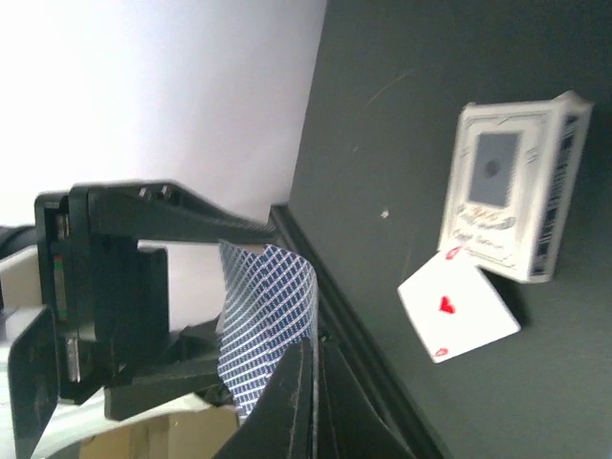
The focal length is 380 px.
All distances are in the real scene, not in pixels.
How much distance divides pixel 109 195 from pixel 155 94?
0.421m

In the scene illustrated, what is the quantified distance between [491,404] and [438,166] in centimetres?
16.2

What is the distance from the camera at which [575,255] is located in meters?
0.183

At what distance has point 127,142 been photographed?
54.3 cm

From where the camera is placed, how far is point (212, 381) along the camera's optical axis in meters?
0.181

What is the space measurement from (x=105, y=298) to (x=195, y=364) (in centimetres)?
5.3

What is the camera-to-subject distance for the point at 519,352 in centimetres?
21.0

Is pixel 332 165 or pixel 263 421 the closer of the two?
pixel 263 421

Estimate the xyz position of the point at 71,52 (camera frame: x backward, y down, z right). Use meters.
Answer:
(-0.469, -0.226, -0.293)

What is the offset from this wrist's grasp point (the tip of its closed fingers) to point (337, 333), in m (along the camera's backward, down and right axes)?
(-0.296, 0.074, 0.034)

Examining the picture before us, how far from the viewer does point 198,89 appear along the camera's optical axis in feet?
1.756

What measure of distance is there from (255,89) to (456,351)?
0.459m

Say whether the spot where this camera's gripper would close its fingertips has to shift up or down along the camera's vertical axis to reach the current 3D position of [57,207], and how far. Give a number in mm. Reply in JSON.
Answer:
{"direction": "up", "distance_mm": 44}

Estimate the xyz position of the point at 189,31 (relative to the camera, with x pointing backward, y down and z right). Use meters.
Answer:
(-0.495, -0.266, -0.150)

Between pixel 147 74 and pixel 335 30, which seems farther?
pixel 147 74

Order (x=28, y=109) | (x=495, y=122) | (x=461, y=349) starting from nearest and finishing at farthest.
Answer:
1. (x=495, y=122)
2. (x=461, y=349)
3. (x=28, y=109)

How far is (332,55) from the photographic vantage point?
1.473 feet

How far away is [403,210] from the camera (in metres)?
0.314

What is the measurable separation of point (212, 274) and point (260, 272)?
0.588m

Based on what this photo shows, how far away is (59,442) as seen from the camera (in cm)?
36.5

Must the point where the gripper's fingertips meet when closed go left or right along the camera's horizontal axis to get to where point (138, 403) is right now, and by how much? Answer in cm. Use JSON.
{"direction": "left", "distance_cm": 7.9}

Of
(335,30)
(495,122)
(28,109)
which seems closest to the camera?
(495,122)

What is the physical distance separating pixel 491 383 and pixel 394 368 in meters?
0.105

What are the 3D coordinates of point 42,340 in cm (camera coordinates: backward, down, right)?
(-13.7, 4.1, -9.6)

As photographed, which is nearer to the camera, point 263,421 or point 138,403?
point 263,421

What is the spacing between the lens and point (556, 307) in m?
0.191

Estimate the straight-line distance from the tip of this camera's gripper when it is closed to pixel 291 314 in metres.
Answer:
0.031
